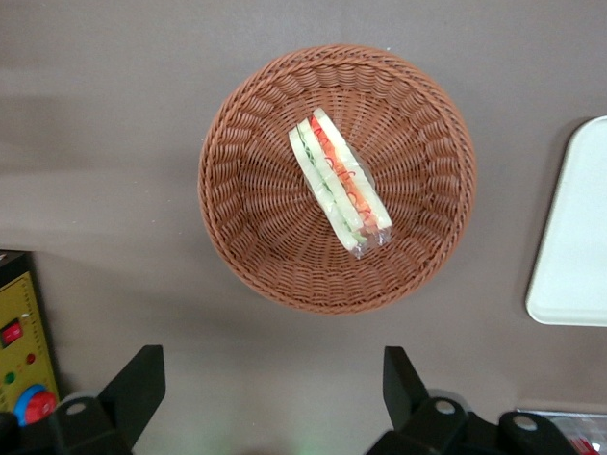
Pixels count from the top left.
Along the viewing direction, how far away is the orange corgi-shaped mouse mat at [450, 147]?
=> I can't answer that: there isn't an orange corgi-shaped mouse mat in the photo.
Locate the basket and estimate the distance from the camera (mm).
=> [244, 217], 454 millimeters
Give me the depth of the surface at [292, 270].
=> The surface at [292, 270] sits about 470 millimeters away.
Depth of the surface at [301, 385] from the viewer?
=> It's roughly 557 millimeters from the lens.
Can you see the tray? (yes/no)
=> yes
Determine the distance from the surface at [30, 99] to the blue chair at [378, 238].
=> This photo doesn't show any blue chair.
